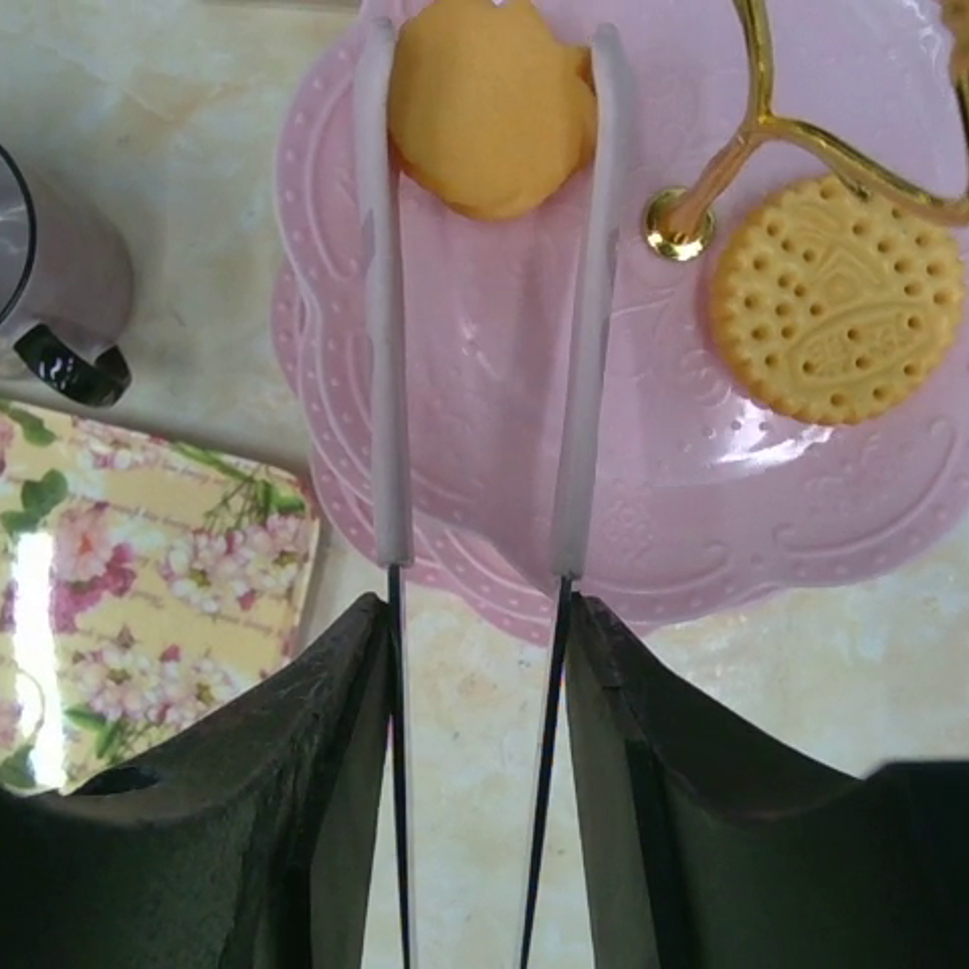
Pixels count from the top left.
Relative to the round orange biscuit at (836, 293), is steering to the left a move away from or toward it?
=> Away from
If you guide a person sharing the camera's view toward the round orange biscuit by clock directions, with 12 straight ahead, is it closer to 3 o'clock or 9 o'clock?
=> 3 o'clock
